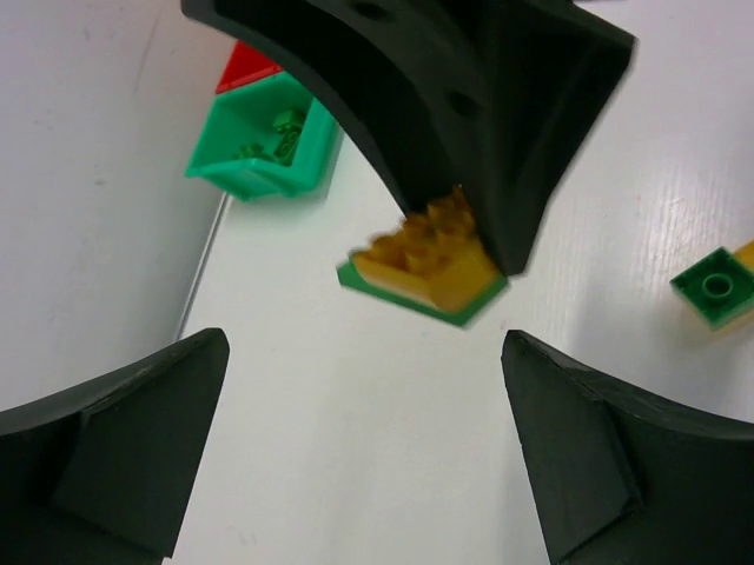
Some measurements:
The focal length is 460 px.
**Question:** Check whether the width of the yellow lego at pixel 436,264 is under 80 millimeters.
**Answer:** Yep

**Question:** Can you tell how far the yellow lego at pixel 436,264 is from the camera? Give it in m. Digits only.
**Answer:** 0.141

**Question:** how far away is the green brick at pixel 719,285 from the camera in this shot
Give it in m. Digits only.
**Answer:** 0.243

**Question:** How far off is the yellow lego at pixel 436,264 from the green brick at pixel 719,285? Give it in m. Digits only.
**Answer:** 0.193

